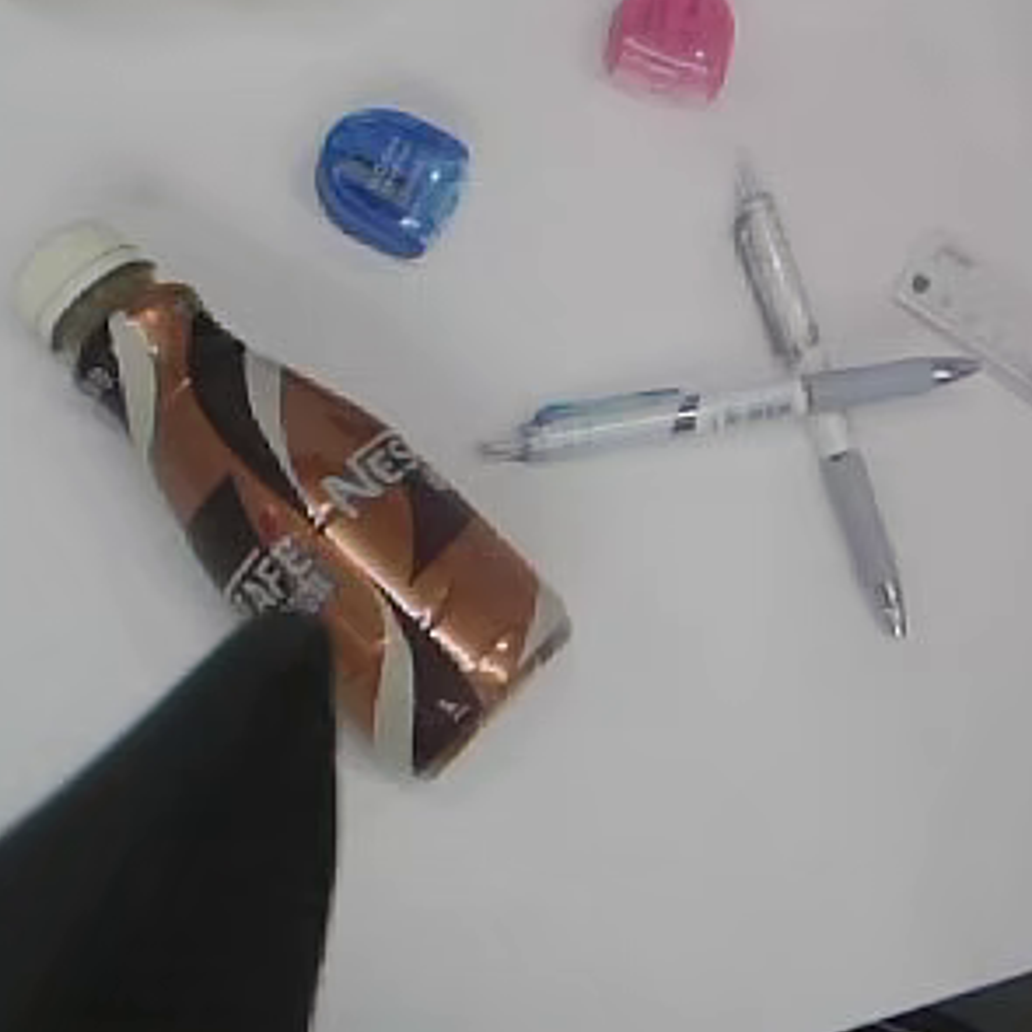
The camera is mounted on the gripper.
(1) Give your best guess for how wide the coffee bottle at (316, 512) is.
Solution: roughly 5.3cm
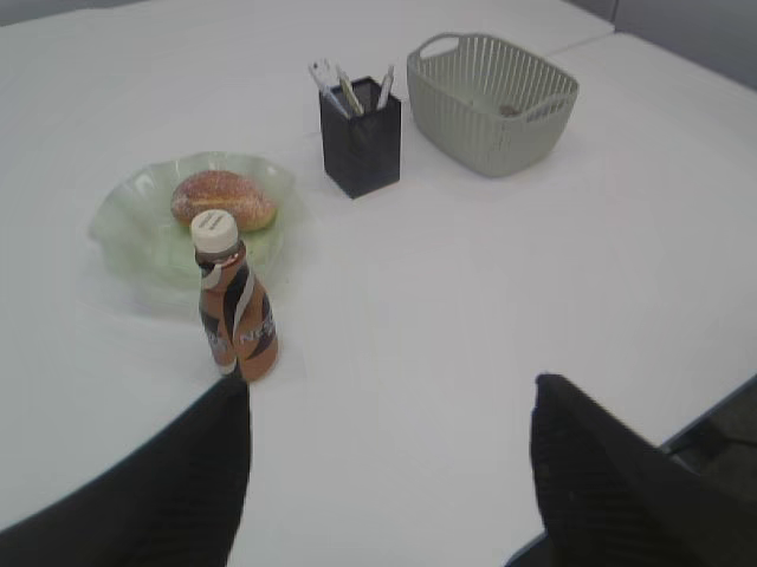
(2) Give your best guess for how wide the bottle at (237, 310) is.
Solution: roughly 5.1cm
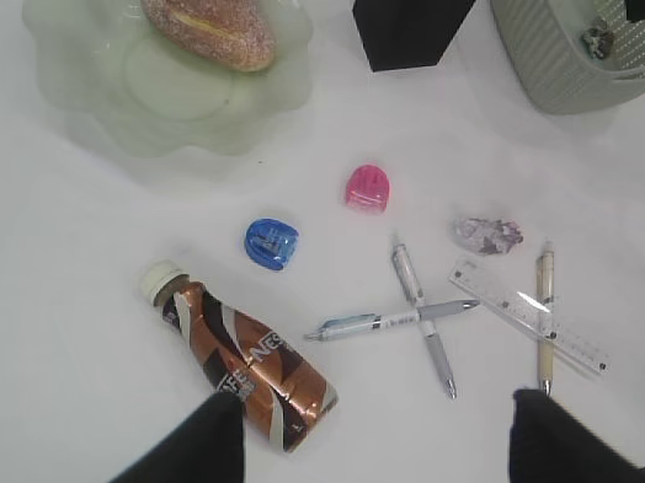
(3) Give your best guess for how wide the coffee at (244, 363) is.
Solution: roughly 5.2cm
